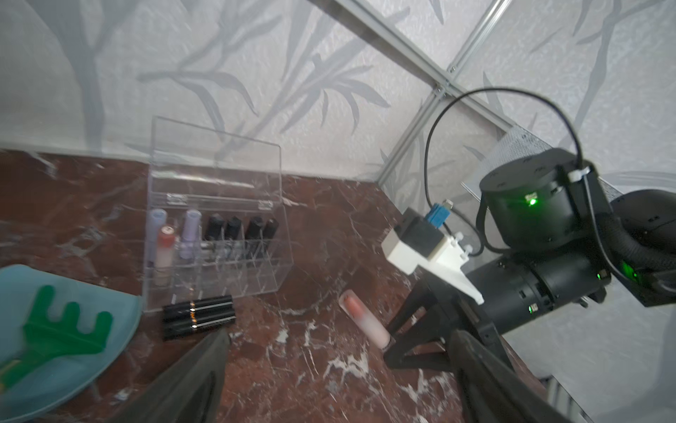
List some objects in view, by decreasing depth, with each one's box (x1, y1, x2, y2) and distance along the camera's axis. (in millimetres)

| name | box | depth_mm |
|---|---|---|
| black lipstick tube | [257, 218, 279, 258] | 384 |
| black lipstick tube | [223, 217, 242, 260] | 346 |
| black lipstick tube | [204, 214, 225, 241] | 338 |
| black lipstick tube | [163, 295, 233, 322] | 305 |
| black lipstick tube | [163, 308, 236, 341] | 280 |

